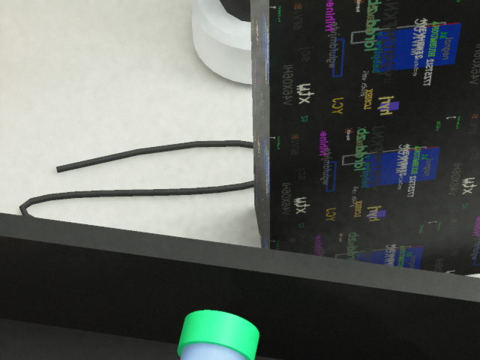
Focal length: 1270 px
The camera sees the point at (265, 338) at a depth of 57.0 cm.
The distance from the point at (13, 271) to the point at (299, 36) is 18.3 cm.
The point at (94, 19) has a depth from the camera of 71.9 cm.
